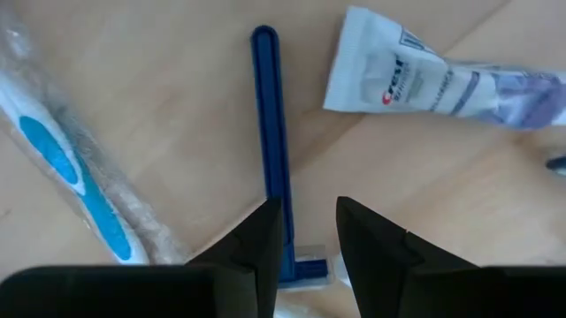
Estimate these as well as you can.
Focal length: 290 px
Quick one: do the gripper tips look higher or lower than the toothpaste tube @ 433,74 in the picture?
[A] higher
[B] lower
[B] lower

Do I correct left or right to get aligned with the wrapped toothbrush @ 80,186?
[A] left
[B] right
[A] left

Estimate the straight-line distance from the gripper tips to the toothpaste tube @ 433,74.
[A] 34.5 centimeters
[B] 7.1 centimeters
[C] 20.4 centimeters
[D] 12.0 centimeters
[B] 7.1 centimeters

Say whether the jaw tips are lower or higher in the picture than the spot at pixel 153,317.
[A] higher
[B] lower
[A] higher

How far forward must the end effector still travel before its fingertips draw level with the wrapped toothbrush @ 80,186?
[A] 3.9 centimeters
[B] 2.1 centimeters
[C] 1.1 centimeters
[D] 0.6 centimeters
[B] 2.1 centimeters

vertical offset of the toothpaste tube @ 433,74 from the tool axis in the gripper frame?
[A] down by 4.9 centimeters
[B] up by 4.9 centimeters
[B] up by 4.9 centimeters

